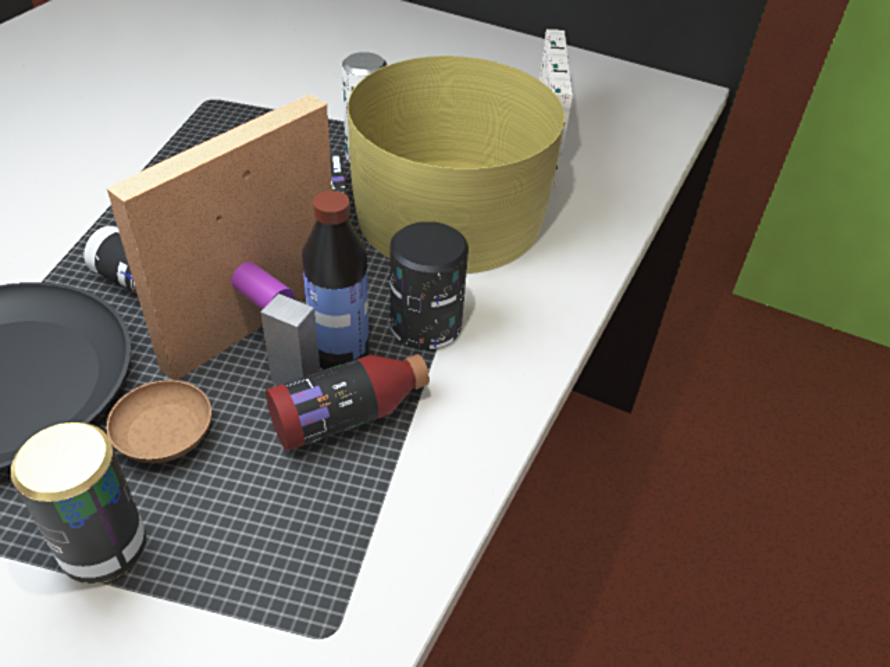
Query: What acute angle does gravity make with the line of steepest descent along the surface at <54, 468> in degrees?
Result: 90 degrees.
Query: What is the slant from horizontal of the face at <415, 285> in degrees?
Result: 90 degrees.
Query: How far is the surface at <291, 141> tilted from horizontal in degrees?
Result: 90 degrees.
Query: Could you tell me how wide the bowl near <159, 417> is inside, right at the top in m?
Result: 0.085m.
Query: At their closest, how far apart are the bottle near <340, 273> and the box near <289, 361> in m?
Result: 0.011m.
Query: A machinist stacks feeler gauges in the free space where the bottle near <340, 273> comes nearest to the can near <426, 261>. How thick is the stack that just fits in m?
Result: 0.027m.
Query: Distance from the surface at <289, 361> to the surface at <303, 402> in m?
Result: 0.062m.
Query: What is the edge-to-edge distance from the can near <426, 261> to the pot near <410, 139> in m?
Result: 0.040m.
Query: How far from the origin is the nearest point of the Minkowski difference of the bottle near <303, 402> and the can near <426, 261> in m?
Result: 0.036m.
